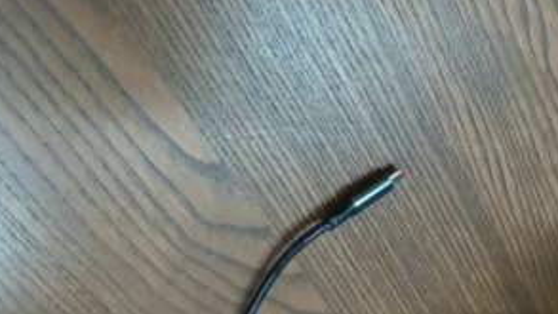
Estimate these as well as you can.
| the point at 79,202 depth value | 26 centimeters |
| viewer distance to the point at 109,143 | 25 centimeters |
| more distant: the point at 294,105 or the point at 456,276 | the point at 456,276 |
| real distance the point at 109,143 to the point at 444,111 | 15 centimeters |
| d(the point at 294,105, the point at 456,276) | 13 centimeters |
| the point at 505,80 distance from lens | 28 centimeters |
